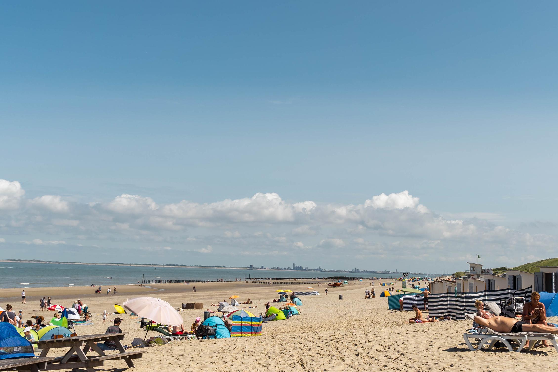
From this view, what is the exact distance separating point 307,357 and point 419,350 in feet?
7.57

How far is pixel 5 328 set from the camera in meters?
10.6

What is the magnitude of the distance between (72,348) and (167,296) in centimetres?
5125

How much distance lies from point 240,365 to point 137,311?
179 inches

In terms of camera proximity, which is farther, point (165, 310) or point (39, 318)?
point (39, 318)

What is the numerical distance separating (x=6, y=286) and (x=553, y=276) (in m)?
73.2

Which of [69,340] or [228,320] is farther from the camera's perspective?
[228,320]

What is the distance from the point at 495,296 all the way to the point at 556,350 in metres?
8.99

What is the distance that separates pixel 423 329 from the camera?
15.4m

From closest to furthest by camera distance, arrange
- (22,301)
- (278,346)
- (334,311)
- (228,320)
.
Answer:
(278,346)
(228,320)
(334,311)
(22,301)

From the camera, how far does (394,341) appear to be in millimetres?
12957

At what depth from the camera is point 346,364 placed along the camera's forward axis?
10.3m

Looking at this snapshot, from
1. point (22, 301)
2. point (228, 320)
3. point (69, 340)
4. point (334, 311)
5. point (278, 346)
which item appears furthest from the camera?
point (22, 301)

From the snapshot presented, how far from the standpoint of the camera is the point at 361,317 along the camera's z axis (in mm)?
25264

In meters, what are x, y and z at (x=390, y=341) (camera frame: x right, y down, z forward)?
(2.66, 3.63, 13.07)

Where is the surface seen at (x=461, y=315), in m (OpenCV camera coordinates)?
(6.34, 4.49, 18.86)

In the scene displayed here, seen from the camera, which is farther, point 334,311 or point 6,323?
point 334,311

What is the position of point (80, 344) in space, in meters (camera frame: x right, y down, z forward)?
(-3.33, 2.69, 10.23)

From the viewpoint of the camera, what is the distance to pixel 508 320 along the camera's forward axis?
11.1m

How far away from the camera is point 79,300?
51.8m

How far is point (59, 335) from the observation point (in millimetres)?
13041

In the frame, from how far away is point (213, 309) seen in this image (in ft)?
115

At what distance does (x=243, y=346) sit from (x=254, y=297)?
41.1 m
